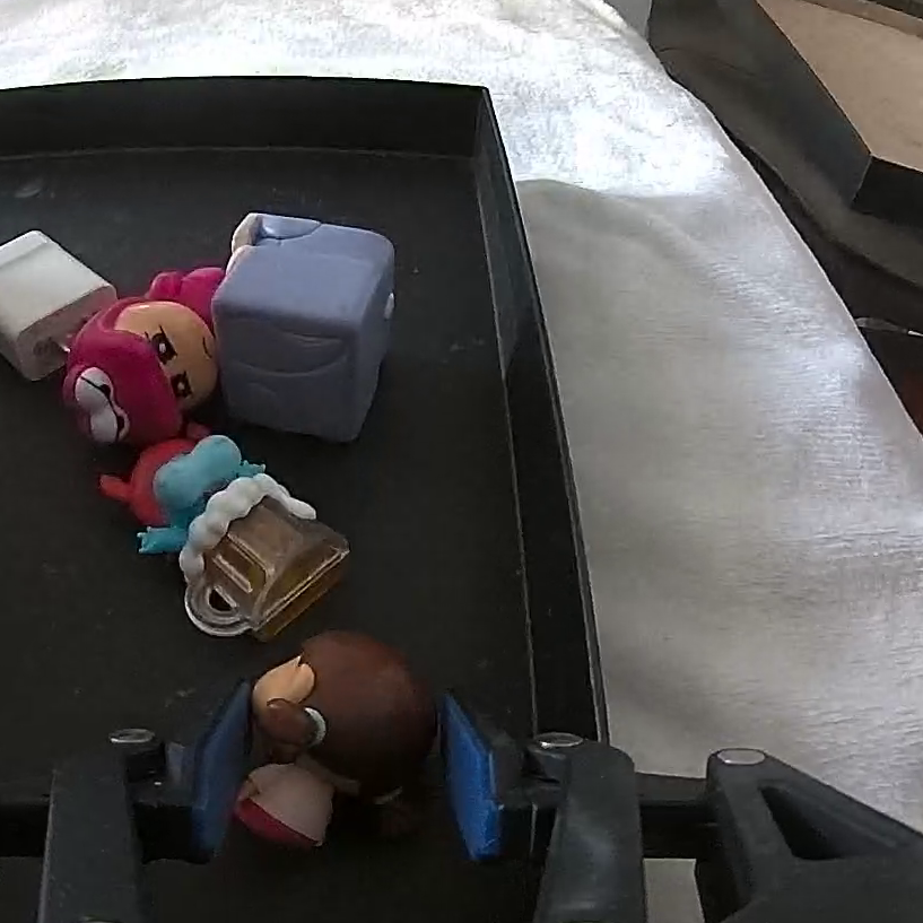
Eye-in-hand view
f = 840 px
Query: Is it correct to say that the brown-haired toy figurine sits farther from the camera than the pink toy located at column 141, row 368?
Result: No.
Query: Counting sideways only, which of the pink toy or the brown-haired toy figurine sits farther from the left side of the frame?
Result: The brown-haired toy figurine.
Query: If the robot turned its wrist camera as little as possible so that the pink toy ended up dead centre, would it turn right or left?
Result: Left.
Query: Discarding the one that sits lower in the picture, which of the pink toy or the brown-haired toy figurine is kept?
Result: The pink toy.
Query: Taking image rows numbered from the bottom, is the row of the brown-haired toy figurine minus the row of the pink toy negative or positive?
Result: Negative.
Query: Considering only the brown-haired toy figurine and the pink toy, is the pink toy in the background or the foreground?
Result: The background.
